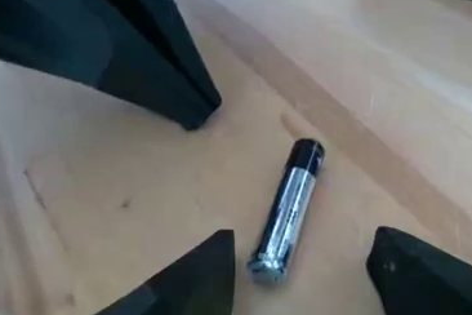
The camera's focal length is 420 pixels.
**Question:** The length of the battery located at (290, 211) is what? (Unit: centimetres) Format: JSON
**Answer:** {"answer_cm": 4.5}

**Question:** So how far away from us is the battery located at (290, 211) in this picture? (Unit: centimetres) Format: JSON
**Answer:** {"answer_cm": 11.1}

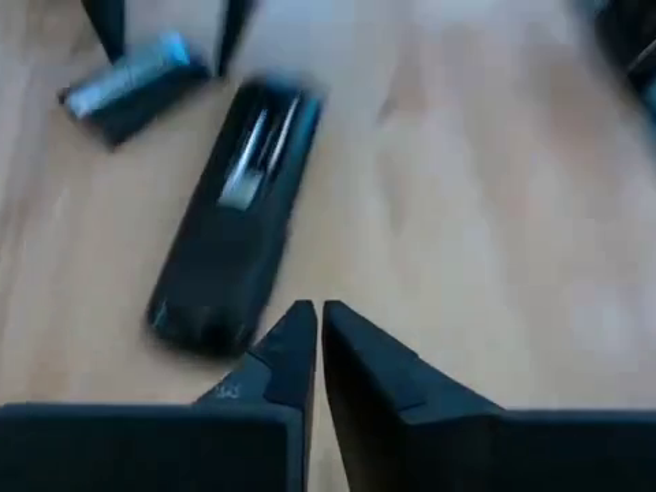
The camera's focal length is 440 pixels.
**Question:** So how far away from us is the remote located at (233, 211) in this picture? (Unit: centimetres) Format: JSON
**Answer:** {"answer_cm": 18.2}

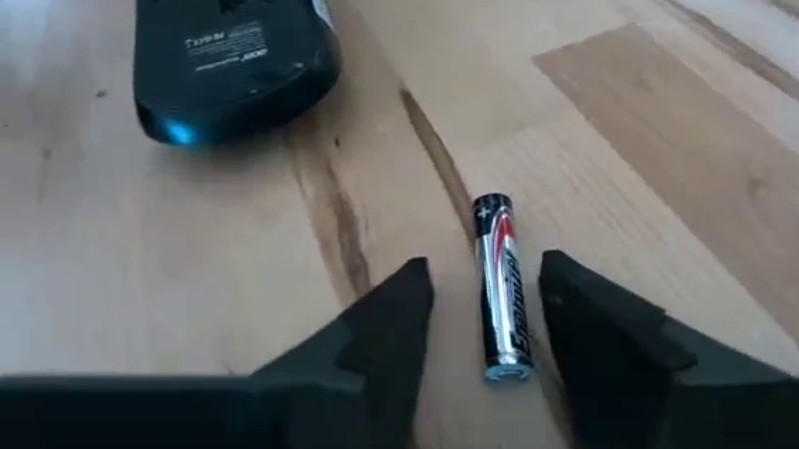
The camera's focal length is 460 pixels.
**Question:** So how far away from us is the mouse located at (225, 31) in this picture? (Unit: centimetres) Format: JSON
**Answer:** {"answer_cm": 13.4}

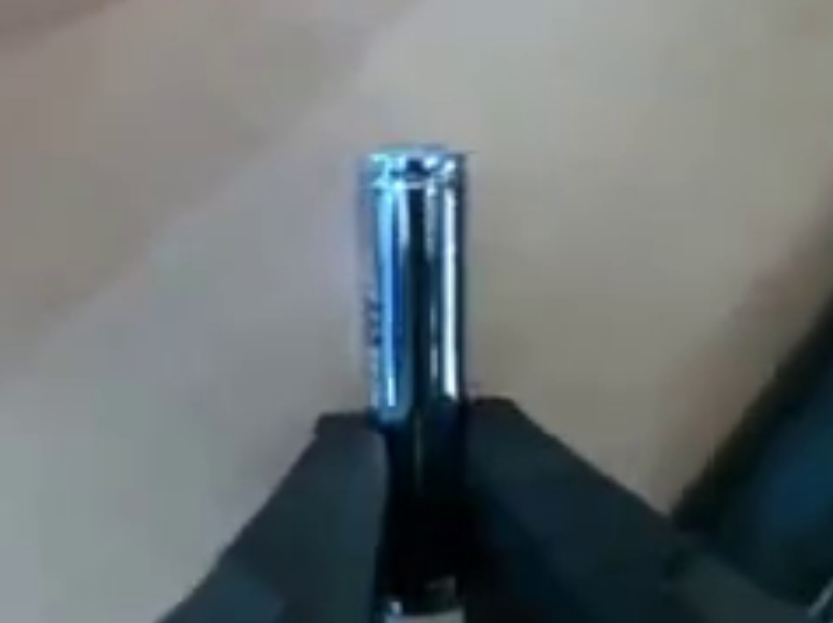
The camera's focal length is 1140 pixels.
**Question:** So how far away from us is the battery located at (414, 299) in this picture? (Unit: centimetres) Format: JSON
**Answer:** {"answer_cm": 9.5}

